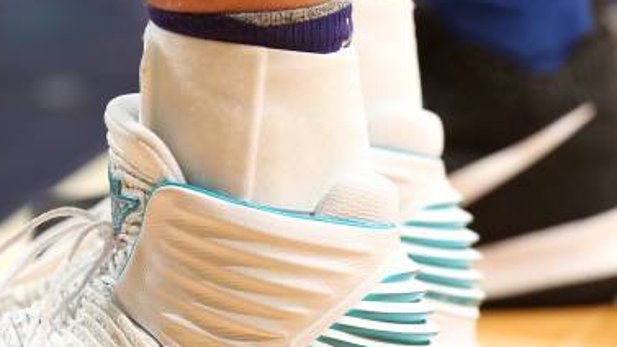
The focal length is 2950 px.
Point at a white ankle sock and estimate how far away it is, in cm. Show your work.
Location: (256, 117)
Opposite edges: (141, 79), (367, 154)
Apparent size = sqrt((367 - 141)^2 + (154 - 79)^2) = 238 px
Actual size: about 10.4 cm
Depth = focal length * actual size / apparent size = 2950 * 10.4 / 238 = 128.9 cm
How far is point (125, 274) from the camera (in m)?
1.312
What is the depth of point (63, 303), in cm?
133.5
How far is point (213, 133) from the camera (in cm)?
128.1
